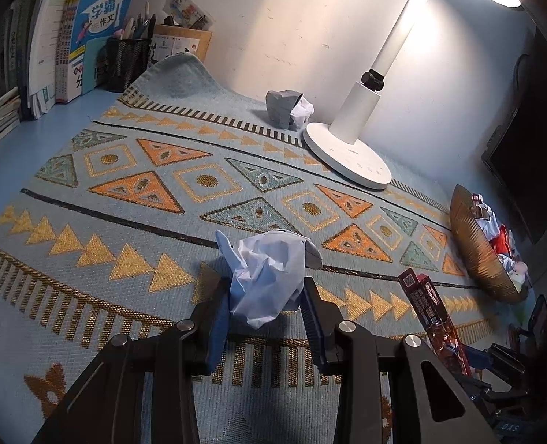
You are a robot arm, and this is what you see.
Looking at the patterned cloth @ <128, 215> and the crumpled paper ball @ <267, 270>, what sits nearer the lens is the crumpled paper ball.
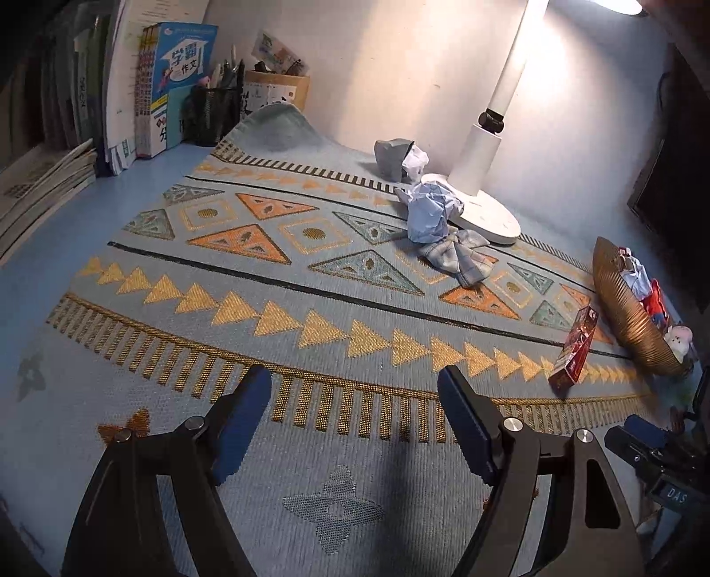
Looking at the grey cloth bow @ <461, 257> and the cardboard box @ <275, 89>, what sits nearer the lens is the grey cloth bow.
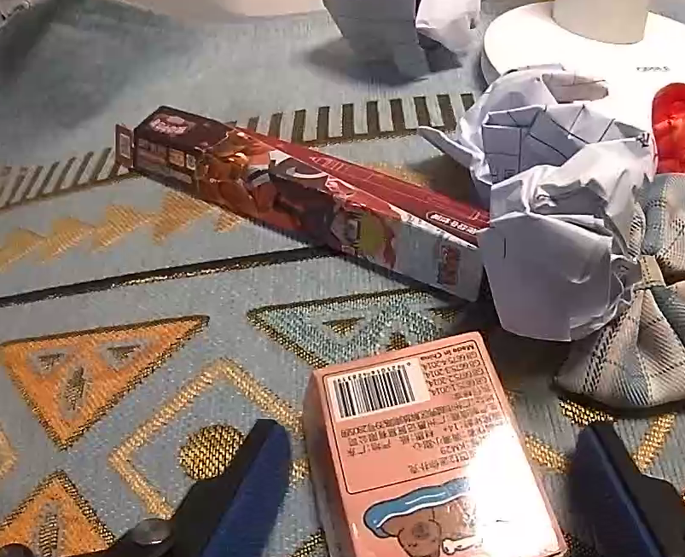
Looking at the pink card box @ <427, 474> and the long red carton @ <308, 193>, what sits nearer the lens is the pink card box.
